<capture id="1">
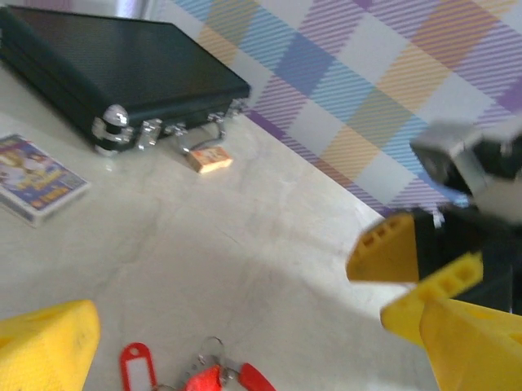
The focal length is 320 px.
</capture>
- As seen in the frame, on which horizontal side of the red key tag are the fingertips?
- Right.
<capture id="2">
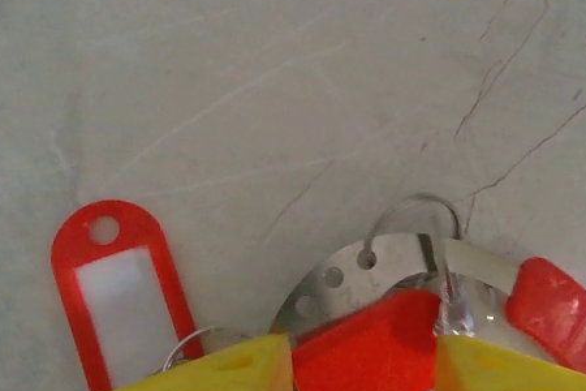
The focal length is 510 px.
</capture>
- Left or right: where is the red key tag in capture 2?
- Left.
